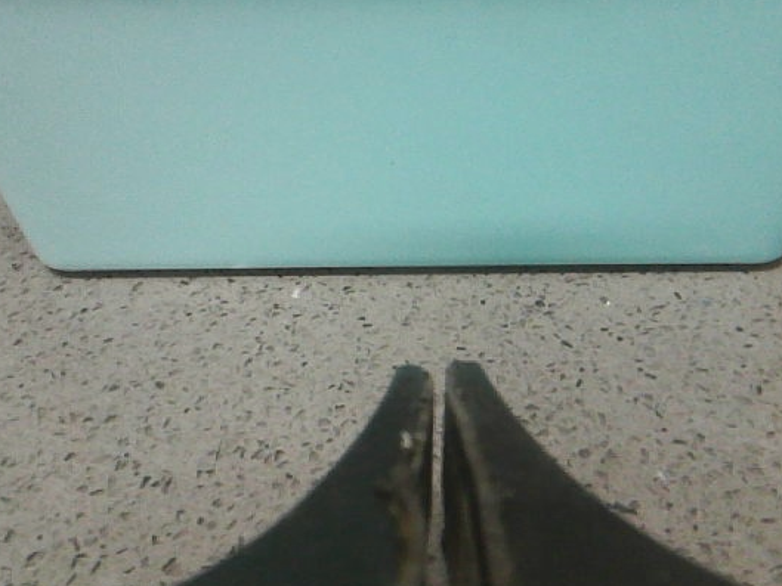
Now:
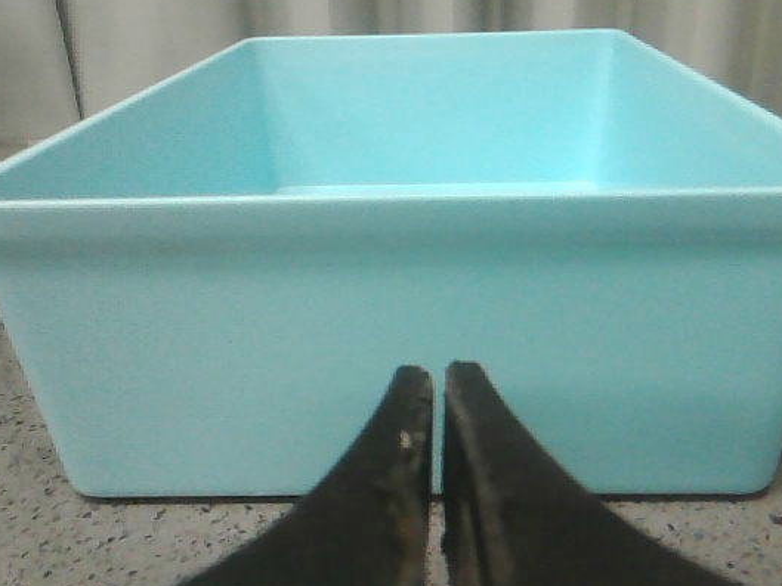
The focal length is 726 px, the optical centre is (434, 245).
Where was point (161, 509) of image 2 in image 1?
[137, 283]
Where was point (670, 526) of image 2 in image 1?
[676, 294]
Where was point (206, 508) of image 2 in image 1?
[185, 281]
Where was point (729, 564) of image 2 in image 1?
[738, 328]
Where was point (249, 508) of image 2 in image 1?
[231, 281]
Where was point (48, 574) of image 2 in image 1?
[20, 344]
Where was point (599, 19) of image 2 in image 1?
out of view
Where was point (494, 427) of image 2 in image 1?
on the gripper
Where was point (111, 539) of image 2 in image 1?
[86, 311]
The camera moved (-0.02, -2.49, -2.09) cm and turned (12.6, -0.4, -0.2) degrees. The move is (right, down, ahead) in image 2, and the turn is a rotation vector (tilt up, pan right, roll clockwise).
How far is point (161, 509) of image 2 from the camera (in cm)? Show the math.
Match in image 1: (137, 283)
Lens distortion: small
With the camera's turn undone = (137, 283) rotated by (-12.6, 0.4, 0.2) degrees = (132, 446)
Shift in y = 446 - 509 = -63 px
Pixels from centre = 446 - 245 = 201 px
Depth = (focal length * move down - pixels from centre * move ahead) / shift = (726 * (-2.49) - 201 * (-2.09)) / (-63) = (-1807.74 - (-420.09)) / (-63) = -1387.65 / (-63) = 22.0 cm
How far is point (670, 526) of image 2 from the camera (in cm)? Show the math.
Match in image 1: (676, 294)
Lens distortion: small
With the camera's turn undone = (676, 294) rotated by (-12.6, 0.4, 0.2) degrees = (691, 461)
Shift in y = 461 - 526 = -65 px
Pixels from centre = 461 - 245 = 216 px
Depth = (focal length * move down - pixels from centre * move ahead) / shift = (726 * (-2.49) - 216 * (-2.09)) / (-65) = (-1807.74 - (-451.44)) / (-65) = -1356.3 / (-65) = 20.9 cm
